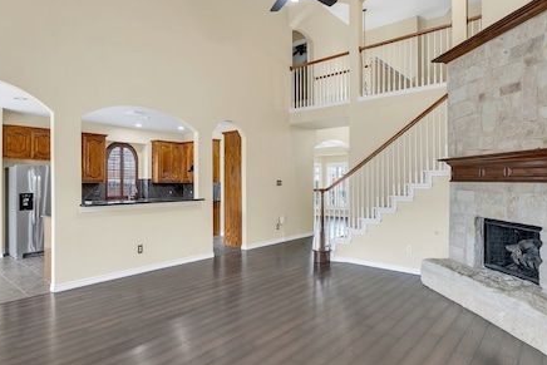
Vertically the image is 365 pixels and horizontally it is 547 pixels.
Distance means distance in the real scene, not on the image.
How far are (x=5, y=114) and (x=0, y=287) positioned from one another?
3.58m

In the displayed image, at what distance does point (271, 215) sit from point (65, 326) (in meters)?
4.58

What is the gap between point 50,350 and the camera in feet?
8.74

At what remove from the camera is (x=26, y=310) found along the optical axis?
3.50 meters

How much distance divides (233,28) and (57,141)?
12.4 ft

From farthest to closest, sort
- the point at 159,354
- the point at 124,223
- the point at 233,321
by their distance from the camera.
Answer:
the point at 124,223 > the point at 233,321 > the point at 159,354

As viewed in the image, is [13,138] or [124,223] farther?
[13,138]

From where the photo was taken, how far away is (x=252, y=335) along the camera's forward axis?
2.97 m

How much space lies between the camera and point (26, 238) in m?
6.13

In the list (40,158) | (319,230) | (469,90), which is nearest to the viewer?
(469,90)

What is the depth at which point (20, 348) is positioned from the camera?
8.87 ft

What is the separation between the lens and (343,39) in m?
9.13

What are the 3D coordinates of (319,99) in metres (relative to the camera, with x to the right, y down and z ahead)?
(1.04, -1.91, 8.02)

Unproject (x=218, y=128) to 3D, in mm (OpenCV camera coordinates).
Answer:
(-1187, -1160, 7386)

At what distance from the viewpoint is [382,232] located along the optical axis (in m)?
5.28

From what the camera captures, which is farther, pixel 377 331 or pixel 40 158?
pixel 40 158

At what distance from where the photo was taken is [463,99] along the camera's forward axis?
13.4 feet

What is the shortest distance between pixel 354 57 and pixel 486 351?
5.47 metres

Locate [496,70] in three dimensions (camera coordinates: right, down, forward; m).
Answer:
(2.28, -1.15, 3.62)

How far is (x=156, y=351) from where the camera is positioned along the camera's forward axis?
266cm

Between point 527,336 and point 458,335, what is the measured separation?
495 millimetres

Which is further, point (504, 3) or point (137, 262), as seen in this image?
point (137, 262)

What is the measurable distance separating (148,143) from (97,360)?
6.97 m
